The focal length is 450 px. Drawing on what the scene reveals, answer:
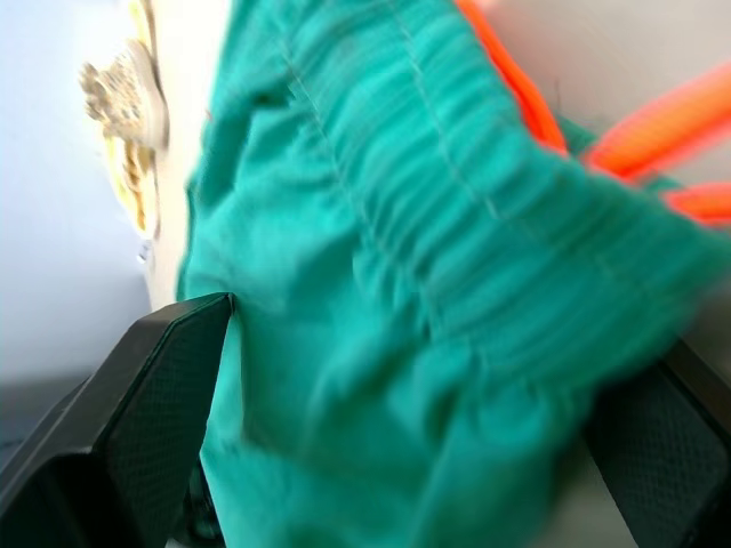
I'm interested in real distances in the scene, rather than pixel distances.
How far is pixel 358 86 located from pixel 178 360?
5.4cm

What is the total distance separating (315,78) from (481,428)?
2.60 inches

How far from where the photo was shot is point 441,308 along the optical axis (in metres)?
0.067

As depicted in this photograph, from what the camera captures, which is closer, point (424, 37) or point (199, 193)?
point (424, 37)

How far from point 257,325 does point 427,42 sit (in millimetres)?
68

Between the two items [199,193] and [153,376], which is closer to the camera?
[153,376]

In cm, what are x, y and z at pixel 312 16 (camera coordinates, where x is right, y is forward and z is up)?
(-0.9, 7.8, 4.5)

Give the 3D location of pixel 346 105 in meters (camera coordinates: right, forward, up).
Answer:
(-0.003, 0.075, 0.027)

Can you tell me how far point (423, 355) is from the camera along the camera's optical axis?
7.3 centimetres

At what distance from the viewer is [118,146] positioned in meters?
0.660

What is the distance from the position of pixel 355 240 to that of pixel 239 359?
0.122 ft

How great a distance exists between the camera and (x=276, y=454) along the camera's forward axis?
0.097 meters

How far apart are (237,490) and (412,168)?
7.8 centimetres

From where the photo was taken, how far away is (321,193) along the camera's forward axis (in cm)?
8.3

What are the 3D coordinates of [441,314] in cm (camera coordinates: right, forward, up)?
(1.1, 6.7, -0.6)

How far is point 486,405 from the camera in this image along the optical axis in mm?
69

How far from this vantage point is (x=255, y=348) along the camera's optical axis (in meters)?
0.105

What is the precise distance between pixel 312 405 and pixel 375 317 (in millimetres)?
29

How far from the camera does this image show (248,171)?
0.101m

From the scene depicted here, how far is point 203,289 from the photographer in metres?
0.100

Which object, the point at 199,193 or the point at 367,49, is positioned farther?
the point at 199,193
